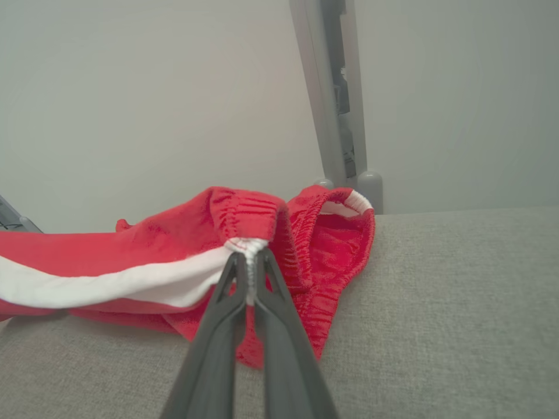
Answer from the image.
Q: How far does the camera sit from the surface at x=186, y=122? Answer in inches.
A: It's roughly 19 in from the lens.
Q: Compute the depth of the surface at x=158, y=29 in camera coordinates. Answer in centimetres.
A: Close to 41 cm.
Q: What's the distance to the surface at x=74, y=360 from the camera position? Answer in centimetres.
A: Roughly 17 cm.
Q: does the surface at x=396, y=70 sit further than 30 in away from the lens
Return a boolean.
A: false
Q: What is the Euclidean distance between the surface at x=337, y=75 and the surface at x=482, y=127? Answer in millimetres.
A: About 198 mm apart.
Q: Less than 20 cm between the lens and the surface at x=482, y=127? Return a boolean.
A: false
